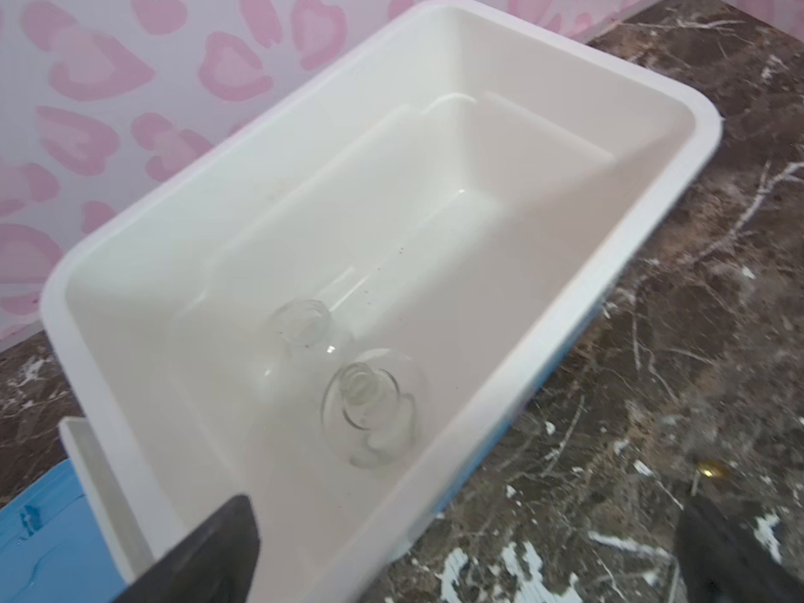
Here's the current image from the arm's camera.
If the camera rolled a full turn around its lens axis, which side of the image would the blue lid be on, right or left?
Left

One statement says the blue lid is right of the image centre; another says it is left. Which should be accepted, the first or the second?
The second

